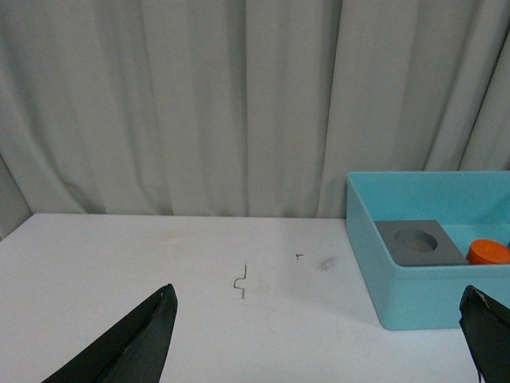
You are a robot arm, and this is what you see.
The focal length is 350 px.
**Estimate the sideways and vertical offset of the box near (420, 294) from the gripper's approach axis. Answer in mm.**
141 mm to the right, then 188 mm down

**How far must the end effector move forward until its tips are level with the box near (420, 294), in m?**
approx. 0.201 m

